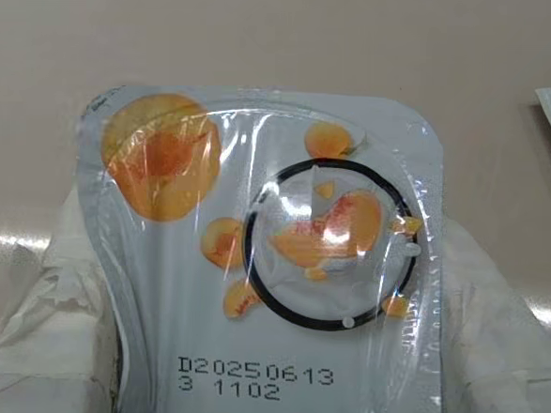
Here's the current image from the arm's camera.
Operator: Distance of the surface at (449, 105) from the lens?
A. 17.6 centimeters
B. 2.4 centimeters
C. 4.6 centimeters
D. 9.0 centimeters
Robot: A
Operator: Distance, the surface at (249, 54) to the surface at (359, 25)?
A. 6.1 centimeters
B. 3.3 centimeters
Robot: B
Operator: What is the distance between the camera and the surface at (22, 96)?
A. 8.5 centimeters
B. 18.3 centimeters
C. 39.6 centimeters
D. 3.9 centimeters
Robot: B
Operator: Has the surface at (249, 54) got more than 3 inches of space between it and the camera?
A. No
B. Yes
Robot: B
